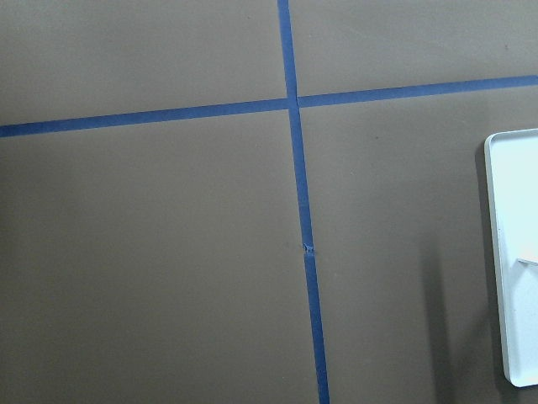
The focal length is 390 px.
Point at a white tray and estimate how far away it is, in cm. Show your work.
Position in the image: (510, 151)
Endpoints: (511, 132), (511, 382)
Size in the image = 382 - 132 = 250 px
Real size: about 23.6 cm
Distance = focal length * real size / size in the image = 390 * 23.6 / 250 = 36.8 cm
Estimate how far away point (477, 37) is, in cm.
36.2
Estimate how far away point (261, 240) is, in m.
0.357
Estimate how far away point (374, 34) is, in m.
0.356
